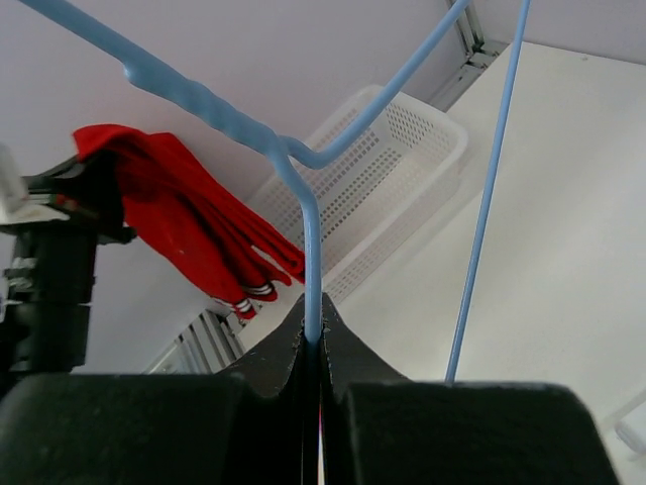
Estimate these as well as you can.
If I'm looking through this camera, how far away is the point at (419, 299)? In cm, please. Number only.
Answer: 54.8
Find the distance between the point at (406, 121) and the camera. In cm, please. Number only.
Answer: 62.4
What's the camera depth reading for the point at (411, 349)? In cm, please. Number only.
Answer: 52.2
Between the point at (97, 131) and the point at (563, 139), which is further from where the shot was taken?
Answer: point at (563, 139)
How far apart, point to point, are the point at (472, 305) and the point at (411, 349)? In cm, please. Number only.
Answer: 9.8
